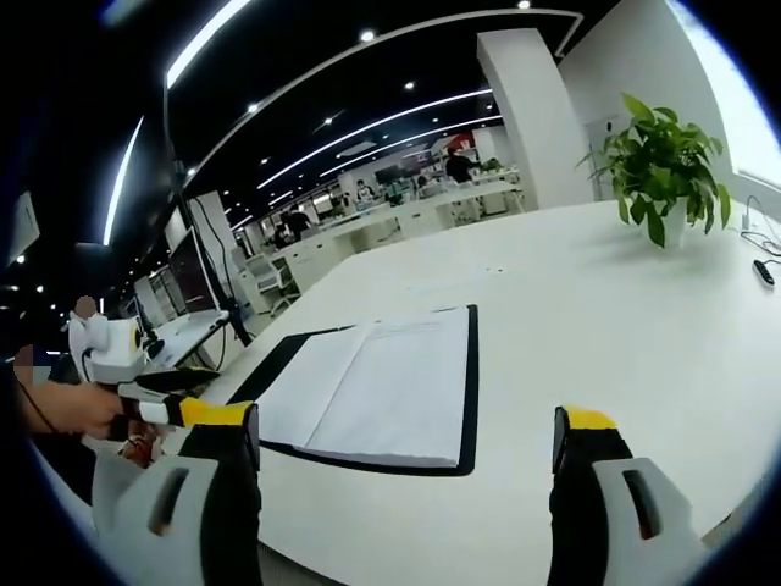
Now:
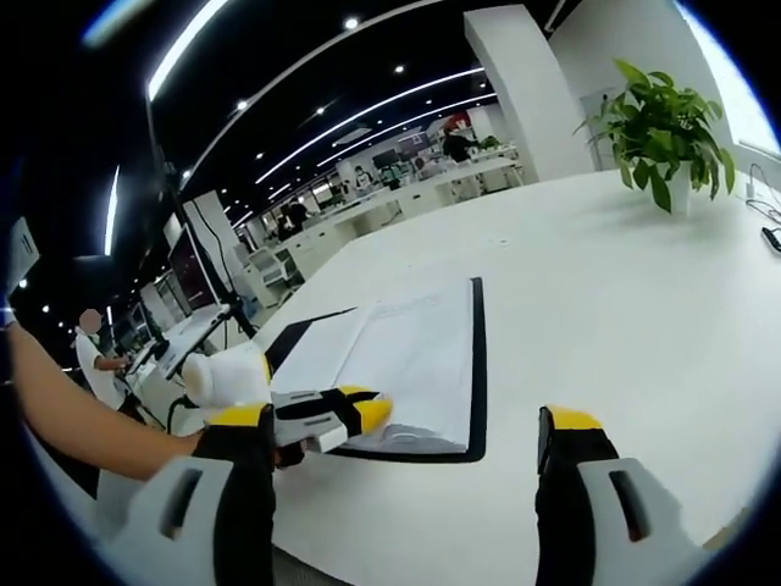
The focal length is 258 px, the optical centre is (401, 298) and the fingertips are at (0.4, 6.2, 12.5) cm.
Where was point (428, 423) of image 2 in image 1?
[421, 440]
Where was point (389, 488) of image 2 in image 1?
[382, 497]
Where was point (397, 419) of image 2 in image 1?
[390, 435]
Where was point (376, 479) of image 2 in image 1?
[368, 488]
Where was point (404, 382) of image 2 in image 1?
[399, 401]
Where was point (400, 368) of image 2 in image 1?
[396, 387]
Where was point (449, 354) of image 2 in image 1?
[443, 377]
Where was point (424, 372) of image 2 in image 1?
[418, 393]
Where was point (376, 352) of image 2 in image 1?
[373, 371]
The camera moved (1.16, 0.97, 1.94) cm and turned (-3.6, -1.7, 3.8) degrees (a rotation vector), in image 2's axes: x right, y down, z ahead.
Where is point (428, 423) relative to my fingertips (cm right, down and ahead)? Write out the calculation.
In image 1: (421, 440)
Lens distortion: too large to triangulate
Depth ≈ 22.3 cm
Right of the camera ≈ 2.6 cm
Down from the camera ≈ 11.9 cm
Offset = (right, down, depth) − fingertips = (2.6, 11.9, 22.3) − (0.4, 6.2, 12.5) = (2.2, 5.7, 9.8) cm
If I closed now, would that point be between the fingertips? no
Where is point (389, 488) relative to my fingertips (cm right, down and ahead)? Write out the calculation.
In image 1: (382, 497)
Lens distortion: too large to triangulate
Depth ≈ 18.5 cm
Right of the camera ≈ -1.0 cm
Down from the camera ≈ 17.1 cm
Offset = (right, down, depth) − fingertips = (-1.0, 17.1, 18.5) − (0.4, 6.2, 12.5) = (-1.4, 10.9, 6.0) cm
If I closed now, would that point be between the fingertips? no
